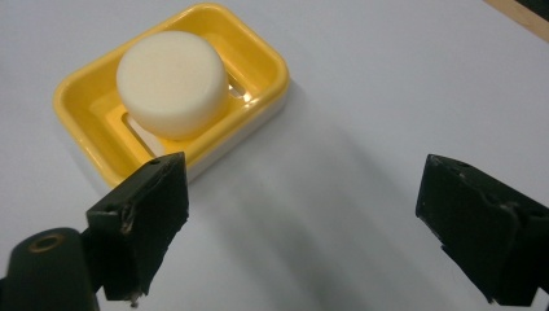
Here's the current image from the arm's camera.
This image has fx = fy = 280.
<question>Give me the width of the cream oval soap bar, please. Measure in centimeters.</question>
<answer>6.2 cm</answer>
